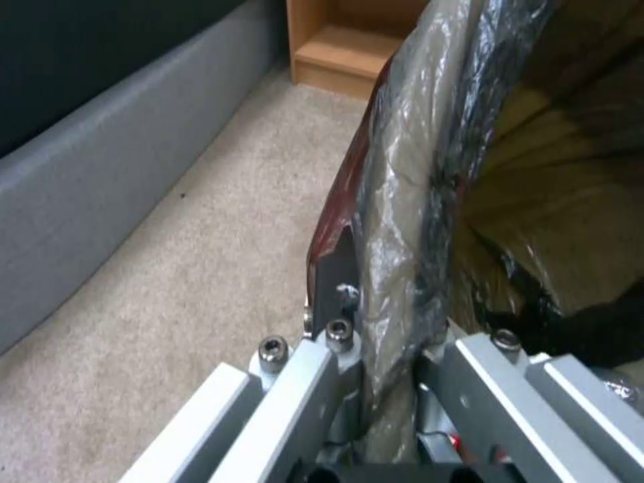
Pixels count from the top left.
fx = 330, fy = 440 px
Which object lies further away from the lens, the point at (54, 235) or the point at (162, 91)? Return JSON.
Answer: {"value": "point at (162, 91)"}
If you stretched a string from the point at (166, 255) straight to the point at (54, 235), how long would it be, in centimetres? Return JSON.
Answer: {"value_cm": 15.7}
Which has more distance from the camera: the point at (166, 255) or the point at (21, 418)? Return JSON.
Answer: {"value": "point at (166, 255)"}
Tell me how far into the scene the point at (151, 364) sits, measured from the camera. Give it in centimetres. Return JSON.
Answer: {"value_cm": 46.6}
